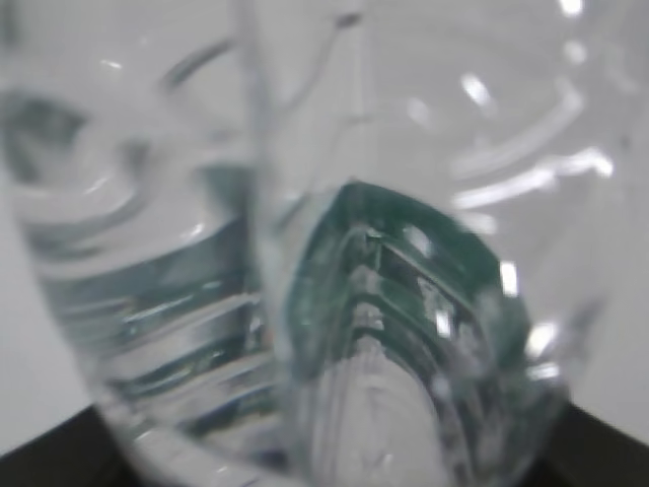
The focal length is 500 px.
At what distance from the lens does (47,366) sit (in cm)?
34.3

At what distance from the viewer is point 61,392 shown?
14.03 inches

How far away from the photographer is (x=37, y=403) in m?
0.33

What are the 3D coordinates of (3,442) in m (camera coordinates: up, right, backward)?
(-0.133, -0.197, -0.305)

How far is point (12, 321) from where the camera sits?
1.021 feet

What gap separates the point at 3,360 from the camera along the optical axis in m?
0.30

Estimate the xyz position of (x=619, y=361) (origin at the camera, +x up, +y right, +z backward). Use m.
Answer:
(-0.071, 0.153, -0.262)

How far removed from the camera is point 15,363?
31.3 centimetres

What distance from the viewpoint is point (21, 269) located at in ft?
1.04

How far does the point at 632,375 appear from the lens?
26.2 cm

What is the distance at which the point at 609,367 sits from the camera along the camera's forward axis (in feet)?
0.86

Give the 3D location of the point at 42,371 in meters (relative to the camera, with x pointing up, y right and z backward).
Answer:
(-0.099, -0.191, -0.337)
